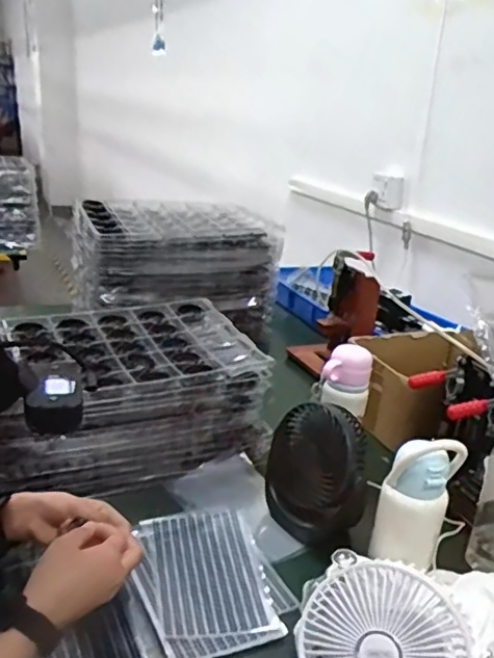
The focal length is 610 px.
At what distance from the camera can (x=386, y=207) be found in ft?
5.818

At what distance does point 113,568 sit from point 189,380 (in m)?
0.359

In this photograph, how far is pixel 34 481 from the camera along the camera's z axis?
2.840ft

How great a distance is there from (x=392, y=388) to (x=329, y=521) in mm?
346

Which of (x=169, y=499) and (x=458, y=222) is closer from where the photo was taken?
(x=169, y=499)

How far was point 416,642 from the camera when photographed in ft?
1.588

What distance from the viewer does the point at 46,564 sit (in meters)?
0.559

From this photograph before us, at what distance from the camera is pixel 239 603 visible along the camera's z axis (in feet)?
2.285

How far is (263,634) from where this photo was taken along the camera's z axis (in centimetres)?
64.8

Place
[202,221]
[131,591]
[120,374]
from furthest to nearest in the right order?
[202,221]
[120,374]
[131,591]

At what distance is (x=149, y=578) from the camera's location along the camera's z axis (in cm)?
71.2

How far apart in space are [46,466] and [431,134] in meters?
1.285

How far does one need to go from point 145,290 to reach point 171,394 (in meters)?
0.559

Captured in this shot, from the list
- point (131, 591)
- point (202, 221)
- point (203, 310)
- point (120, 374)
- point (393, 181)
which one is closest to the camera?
point (131, 591)

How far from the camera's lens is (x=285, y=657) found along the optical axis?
2.037 ft

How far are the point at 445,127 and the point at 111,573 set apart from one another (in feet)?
4.636

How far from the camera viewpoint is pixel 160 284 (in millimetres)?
1418

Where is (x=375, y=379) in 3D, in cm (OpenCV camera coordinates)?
(23.1, 9.3, 108.6)

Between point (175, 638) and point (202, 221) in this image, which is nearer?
point (175, 638)

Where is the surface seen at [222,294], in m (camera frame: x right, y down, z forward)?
(-0.058, -0.076, 1.462)

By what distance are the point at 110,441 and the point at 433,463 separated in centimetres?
45.7

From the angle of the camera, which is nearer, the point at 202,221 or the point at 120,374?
the point at 120,374

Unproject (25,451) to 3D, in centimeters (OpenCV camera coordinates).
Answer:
(-30.6, 17.1, 84.5)
